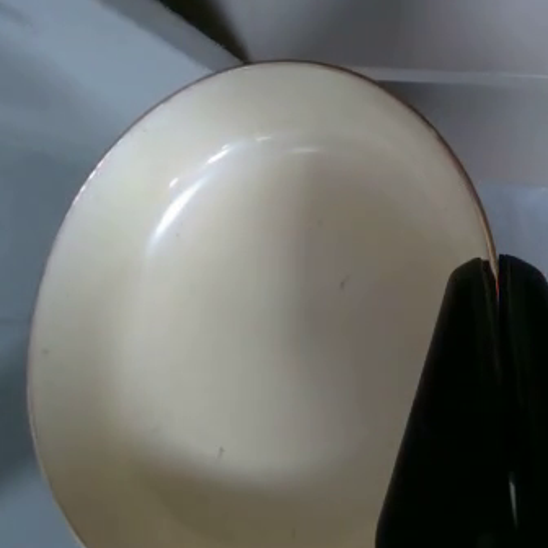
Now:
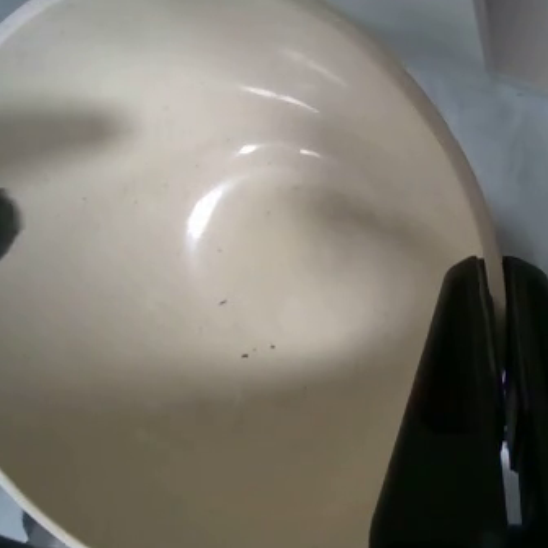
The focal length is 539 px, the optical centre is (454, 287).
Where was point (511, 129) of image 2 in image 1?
hidden
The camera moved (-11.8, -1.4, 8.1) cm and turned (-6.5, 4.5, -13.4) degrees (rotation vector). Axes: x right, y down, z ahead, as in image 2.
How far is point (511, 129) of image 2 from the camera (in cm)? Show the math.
Match in image 1: hidden, so can't triangulate
Estimated depth ≈ 65.9 cm
